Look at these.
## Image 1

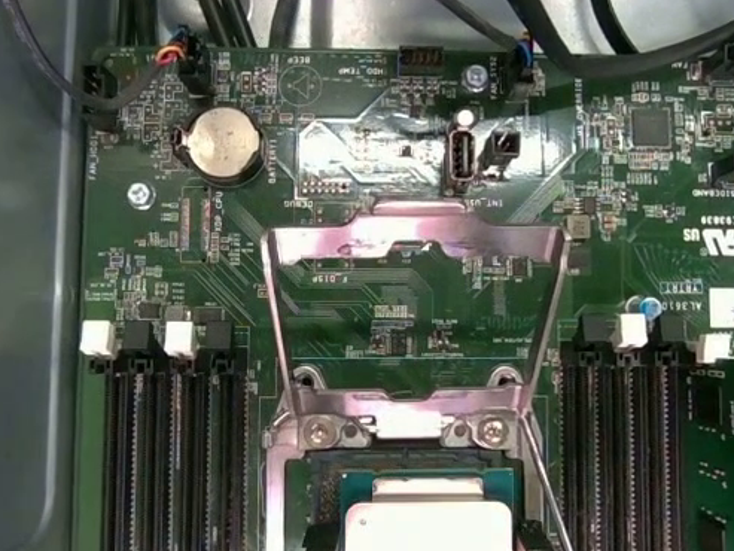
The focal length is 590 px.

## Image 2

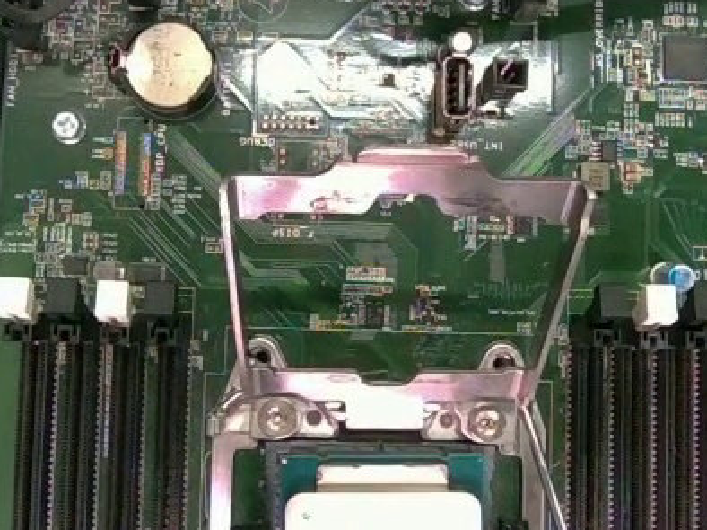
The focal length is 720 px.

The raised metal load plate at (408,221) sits 17 centimeters from the camera.
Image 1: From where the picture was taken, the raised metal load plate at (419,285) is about 17 centimeters away.
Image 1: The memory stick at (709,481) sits 14 centimeters from the camera.
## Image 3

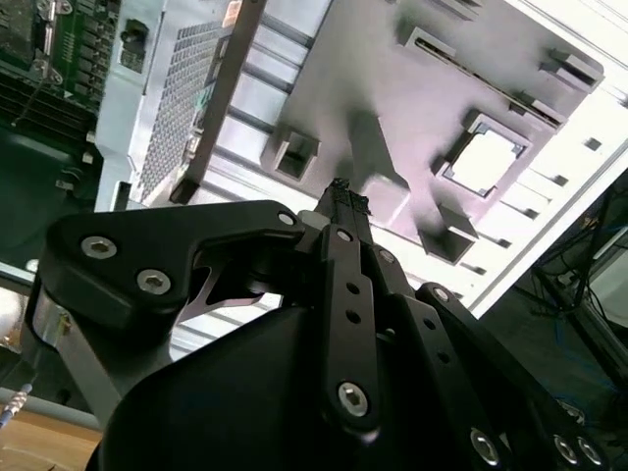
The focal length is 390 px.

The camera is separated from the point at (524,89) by 32 centimeters.
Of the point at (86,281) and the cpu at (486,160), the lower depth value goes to the point at (86,281).
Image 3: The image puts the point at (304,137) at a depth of 34 centimeters.
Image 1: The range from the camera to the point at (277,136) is 17 centimeters.
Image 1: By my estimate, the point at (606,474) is 16 centimeters from the camera.
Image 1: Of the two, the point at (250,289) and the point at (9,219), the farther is the point at (250,289).
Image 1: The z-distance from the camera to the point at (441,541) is 14 centimeters.
